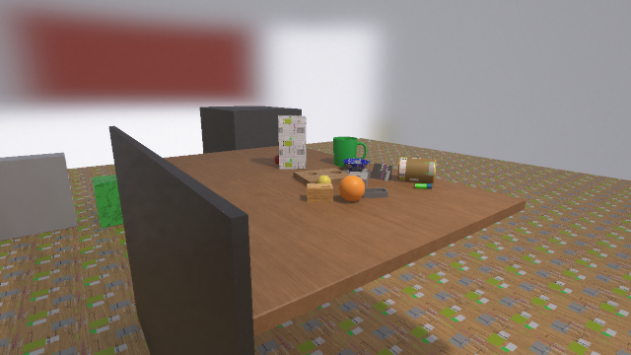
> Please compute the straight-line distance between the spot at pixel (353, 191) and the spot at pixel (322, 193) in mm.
79 millimeters.
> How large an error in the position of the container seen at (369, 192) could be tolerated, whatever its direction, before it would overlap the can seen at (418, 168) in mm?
135 millimeters.
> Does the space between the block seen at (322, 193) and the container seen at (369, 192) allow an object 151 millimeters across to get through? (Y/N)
N.
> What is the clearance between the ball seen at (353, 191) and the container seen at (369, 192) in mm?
10 millimeters.
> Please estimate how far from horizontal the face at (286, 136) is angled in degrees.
90°.
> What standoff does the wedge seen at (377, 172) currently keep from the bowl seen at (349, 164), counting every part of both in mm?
53 millimeters.
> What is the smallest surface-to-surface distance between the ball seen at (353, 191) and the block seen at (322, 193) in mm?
16 millimeters.
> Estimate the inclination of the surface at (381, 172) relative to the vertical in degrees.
27°.
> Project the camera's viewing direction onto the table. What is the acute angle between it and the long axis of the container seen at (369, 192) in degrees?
86°.
